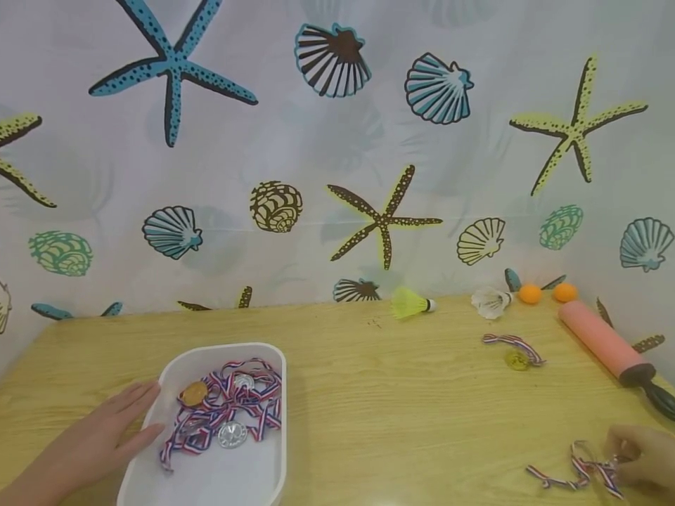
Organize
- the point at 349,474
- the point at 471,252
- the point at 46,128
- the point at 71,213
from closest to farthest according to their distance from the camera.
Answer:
the point at 349,474
the point at 46,128
the point at 71,213
the point at 471,252

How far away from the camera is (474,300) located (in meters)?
0.699

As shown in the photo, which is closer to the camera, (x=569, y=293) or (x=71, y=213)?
(x=71, y=213)

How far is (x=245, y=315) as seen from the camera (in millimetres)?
704

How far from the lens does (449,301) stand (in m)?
0.706

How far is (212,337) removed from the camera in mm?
662

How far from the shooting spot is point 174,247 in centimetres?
62.8

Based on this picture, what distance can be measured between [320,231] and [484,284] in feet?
1.144

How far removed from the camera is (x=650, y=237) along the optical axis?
21.71 inches

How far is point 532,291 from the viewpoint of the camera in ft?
2.333

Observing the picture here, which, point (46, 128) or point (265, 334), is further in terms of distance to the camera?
point (265, 334)

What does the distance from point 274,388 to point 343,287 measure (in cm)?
23.7

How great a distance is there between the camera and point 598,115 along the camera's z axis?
55.2 cm

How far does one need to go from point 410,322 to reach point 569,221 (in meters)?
0.352

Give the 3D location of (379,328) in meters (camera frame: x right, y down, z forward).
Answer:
(0.074, 0.148, 0.661)

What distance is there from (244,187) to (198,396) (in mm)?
338

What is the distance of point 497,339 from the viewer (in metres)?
0.627

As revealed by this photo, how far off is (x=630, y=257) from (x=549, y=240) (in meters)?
0.125

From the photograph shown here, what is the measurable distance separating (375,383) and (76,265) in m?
0.530

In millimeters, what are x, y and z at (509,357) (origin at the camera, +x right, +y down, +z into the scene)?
(279, 188, 595)

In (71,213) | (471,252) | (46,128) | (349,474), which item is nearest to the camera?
(349,474)

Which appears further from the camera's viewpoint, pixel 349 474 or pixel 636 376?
pixel 636 376

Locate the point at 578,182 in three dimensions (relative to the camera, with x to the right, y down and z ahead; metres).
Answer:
(0.409, -0.132, 0.617)
